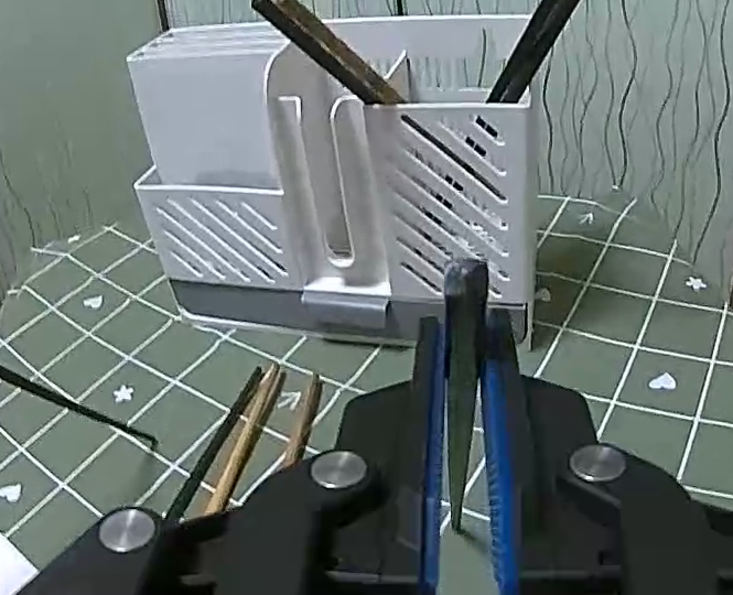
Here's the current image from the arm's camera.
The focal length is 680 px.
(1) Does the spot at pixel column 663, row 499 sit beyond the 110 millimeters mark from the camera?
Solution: no
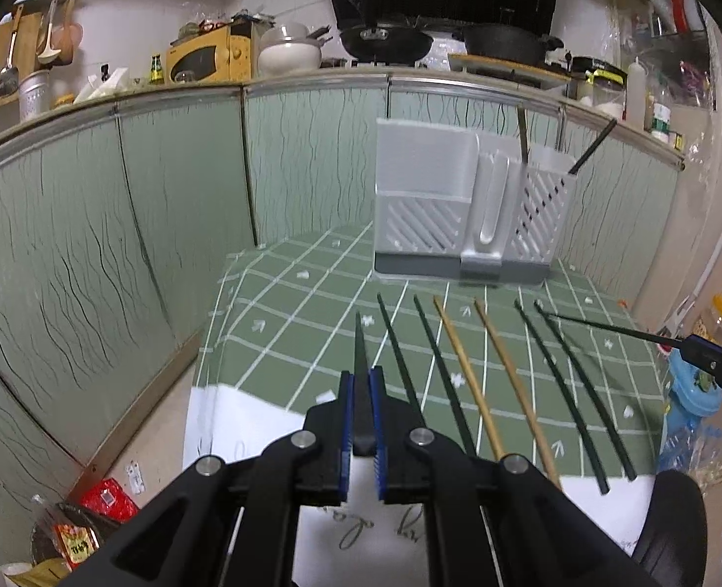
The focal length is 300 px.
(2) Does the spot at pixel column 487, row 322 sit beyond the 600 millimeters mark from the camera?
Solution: no
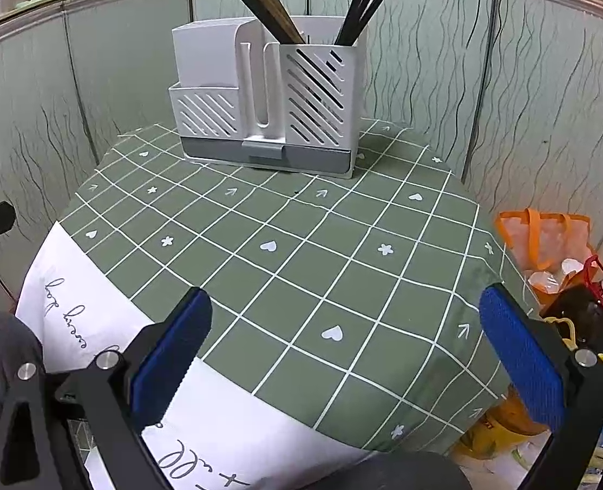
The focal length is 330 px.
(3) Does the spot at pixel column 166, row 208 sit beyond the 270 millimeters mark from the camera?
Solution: yes
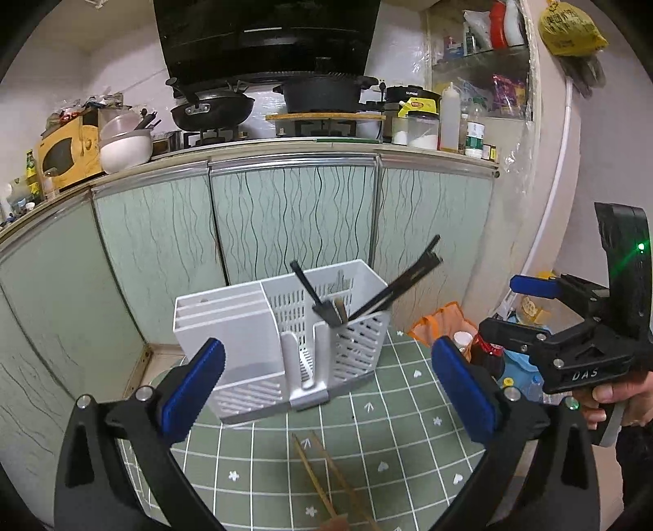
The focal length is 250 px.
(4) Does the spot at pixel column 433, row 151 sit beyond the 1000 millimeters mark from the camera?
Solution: no
